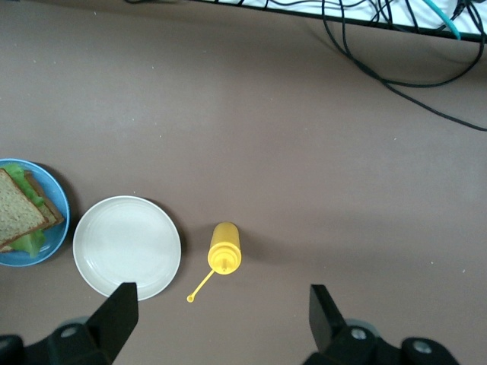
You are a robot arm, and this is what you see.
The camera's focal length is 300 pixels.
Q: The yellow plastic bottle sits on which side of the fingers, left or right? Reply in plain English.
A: Left, as far as I can tell.
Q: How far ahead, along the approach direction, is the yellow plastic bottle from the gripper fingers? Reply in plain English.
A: About 24 centimeters.
